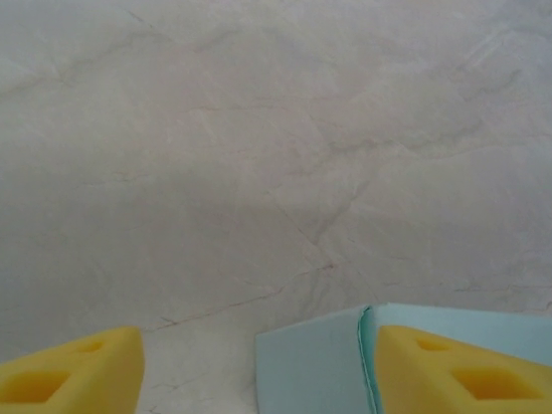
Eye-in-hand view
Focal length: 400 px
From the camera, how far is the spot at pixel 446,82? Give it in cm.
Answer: roughly 33.9 cm
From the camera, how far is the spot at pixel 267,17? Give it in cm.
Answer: roughly 29.1 cm
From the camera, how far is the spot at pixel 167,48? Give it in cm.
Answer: roughly 24.9 cm
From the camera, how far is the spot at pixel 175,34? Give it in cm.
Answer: roughly 25.6 cm
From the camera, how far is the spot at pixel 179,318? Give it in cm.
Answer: roughly 19.7 cm
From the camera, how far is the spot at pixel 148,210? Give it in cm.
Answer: roughly 20.9 cm
